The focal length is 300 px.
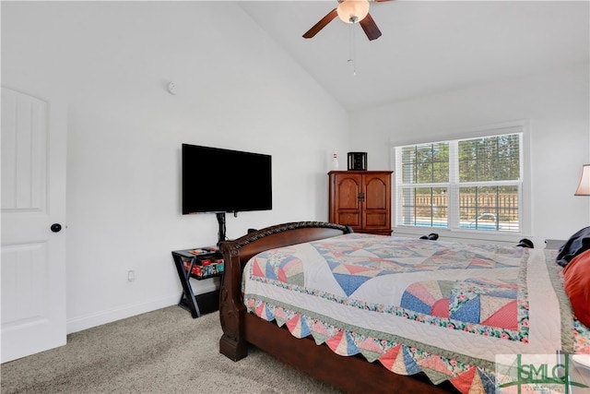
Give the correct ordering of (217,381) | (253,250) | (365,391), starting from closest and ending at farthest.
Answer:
(365,391), (217,381), (253,250)

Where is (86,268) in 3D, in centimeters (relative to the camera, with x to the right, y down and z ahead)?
(-178, 61, 256)

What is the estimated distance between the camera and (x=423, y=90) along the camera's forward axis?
444 cm

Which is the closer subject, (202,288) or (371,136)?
(202,288)

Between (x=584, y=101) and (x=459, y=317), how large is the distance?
3.79 metres

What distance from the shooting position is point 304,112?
4648 millimetres

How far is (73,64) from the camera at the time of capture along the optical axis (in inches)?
98.7

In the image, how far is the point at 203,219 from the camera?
338 centimetres

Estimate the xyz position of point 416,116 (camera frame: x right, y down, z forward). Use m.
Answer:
(1.88, -1.25, 4.67)

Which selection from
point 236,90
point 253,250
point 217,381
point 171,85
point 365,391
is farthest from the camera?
point 236,90

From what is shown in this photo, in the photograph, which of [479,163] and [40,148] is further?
[479,163]

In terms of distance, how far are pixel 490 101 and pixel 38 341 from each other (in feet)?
17.5

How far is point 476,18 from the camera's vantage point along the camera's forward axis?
3.14 meters

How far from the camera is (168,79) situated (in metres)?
3.10

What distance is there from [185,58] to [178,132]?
0.82 meters

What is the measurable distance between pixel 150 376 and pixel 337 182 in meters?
3.43

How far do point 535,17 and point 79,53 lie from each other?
4.27m

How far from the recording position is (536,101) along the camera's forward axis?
3684 mm

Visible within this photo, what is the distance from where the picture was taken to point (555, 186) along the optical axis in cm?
356

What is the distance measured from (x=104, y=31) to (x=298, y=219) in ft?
10.2

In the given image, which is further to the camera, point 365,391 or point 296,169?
point 296,169

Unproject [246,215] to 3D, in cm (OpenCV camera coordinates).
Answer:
(-61, 23, 378)

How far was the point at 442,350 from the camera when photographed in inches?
46.7
